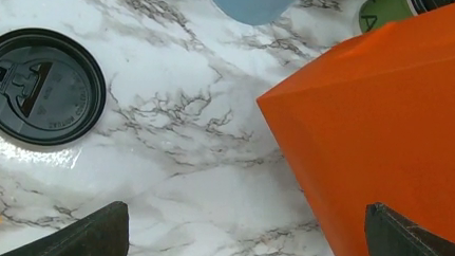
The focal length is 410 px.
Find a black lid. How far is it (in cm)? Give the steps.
Position in the image: (40, 84)
Edge pixels: (9, 133), (73, 40)
Apparent size = √((73 - 9)² + (133 - 40)²) = 113 px
Physical size ≈ 9.0 cm
Distance from the camera = focal length × physical size / apparent size = 410 × 9.0 / 113 = 32.7 cm
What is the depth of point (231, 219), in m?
0.407
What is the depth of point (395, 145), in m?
0.246
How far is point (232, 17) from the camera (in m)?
0.432
